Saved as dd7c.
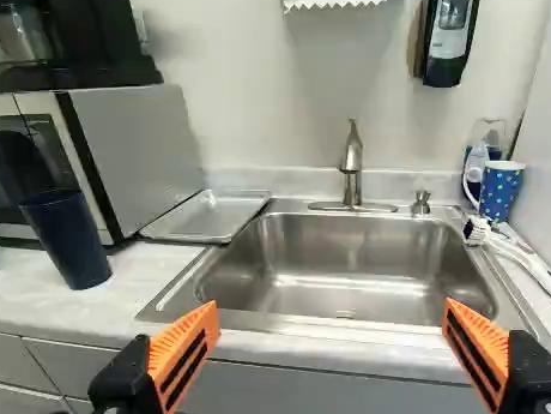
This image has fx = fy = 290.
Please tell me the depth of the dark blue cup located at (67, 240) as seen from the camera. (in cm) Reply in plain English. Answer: From where the picture was taken, the dark blue cup located at (67, 240) is about 53.2 cm away.
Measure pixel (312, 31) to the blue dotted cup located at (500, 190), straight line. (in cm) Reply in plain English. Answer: The real-world distance between pixel (312, 31) and the blue dotted cup located at (500, 190) is approximately 61.7 cm.
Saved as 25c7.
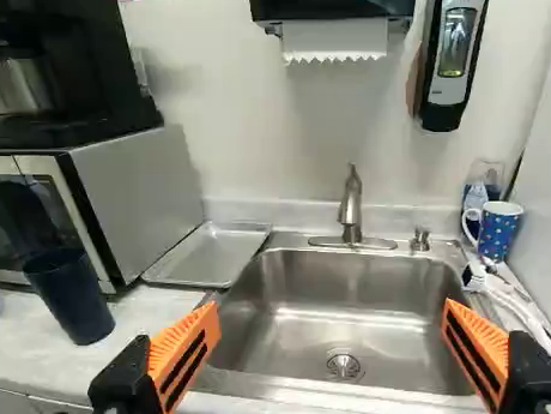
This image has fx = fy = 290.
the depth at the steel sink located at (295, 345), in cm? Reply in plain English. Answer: From the lens, the steel sink located at (295, 345) is about 73.8 cm away.
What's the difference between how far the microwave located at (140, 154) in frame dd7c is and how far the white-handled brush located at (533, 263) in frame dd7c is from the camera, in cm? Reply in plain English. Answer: From the viewpoint, the microwave located at (140, 154) in frame dd7c is farther than the white-handled brush located at (533, 263) in frame dd7c by approximately 29.6 cm.
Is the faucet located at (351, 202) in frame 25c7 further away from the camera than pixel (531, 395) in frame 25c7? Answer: Yep.
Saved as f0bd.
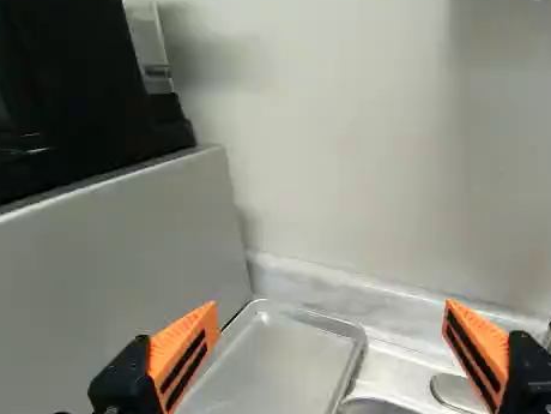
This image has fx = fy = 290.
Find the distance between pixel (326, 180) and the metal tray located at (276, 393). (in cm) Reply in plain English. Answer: Measured point to point, pixel (326, 180) and the metal tray located at (276, 393) are 33.3 cm apart.
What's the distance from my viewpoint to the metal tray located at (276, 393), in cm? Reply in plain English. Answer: From the viewpoint of this photo, the metal tray located at (276, 393) is 40.0 cm away.
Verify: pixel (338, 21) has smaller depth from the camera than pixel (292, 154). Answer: Yep.
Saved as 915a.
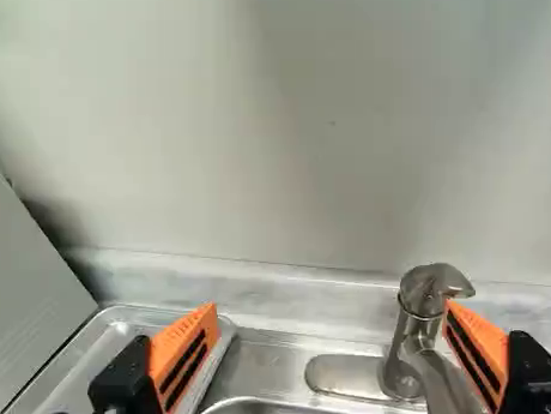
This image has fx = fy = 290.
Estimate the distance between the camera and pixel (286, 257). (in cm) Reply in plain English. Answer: The picture puts pixel (286, 257) at a depth of 42.0 cm.
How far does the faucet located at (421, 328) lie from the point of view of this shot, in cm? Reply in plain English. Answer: The distance between the lens and the faucet located at (421, 328) is 24.6 cm.
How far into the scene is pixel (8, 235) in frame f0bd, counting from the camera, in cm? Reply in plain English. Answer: The z-distance from the camera to pixel (8, 235) in frame f0bd is 25.7 cm.
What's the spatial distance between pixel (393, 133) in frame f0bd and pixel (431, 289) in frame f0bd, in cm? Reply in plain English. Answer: Pixel (393, 133) in frame f0bd and pixel (431, 289) in frame f0bd are 26.0 cm apart.
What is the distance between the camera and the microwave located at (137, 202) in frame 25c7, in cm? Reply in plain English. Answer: Seen from the camera, the microwave located at (137, 202) in frame 25c7 lies at a depth of 71.1 cm.
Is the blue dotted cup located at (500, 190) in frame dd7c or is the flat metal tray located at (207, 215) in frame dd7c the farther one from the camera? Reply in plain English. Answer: Ranking the blue dotted cup located at (500, 190) in frame dd7c and the flat metal tray located at (207, 215) in frame dd7c by depth, the farther comes out as the flat metal tray.
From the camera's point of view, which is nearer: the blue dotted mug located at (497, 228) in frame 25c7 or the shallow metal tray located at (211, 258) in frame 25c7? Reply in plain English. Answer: Between the blue dotted mug located at (497, 228) in frame 25c7 and the shallow metal tray located at (211, 258) in frame 25c7, the one that comes first in depth is the blue dotted mug.
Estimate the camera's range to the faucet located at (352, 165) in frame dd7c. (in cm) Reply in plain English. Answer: The camera depth at the faucet located at (352, 165) in frame dd7c is 75.0 cm.
